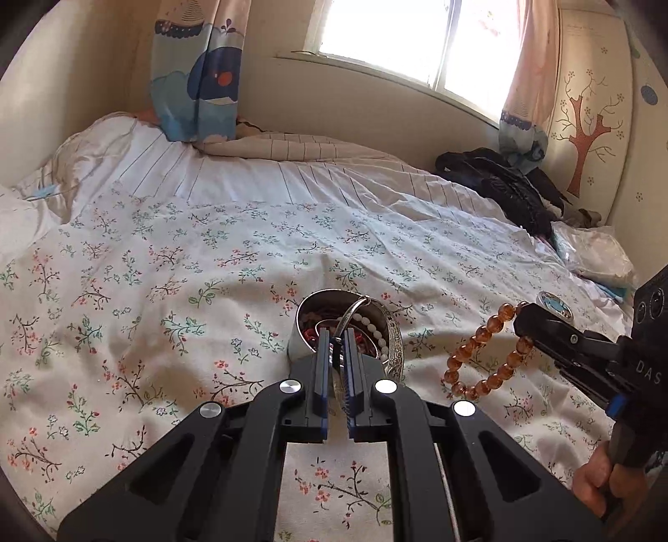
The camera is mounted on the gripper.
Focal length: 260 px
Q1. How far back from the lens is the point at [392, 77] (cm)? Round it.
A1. 87cm

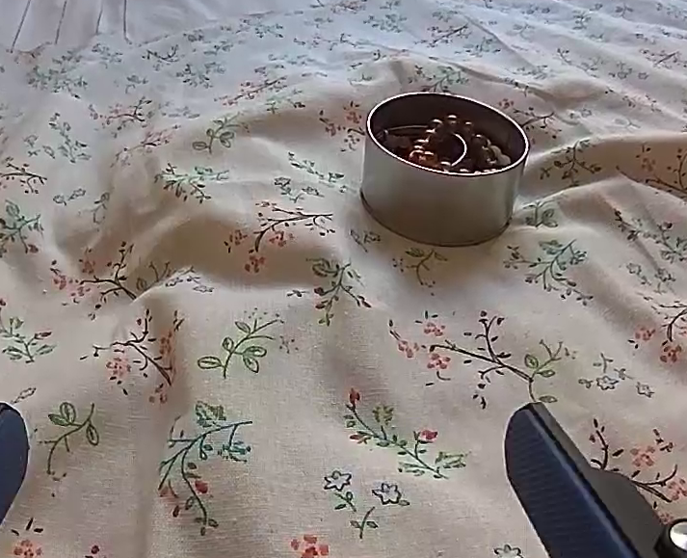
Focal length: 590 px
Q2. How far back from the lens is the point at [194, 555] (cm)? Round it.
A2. 17cm

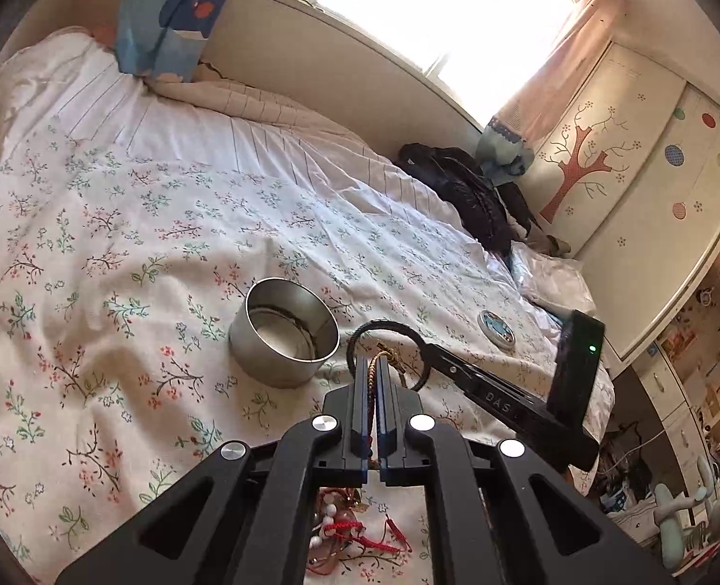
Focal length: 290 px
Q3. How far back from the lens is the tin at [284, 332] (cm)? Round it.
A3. 30cm

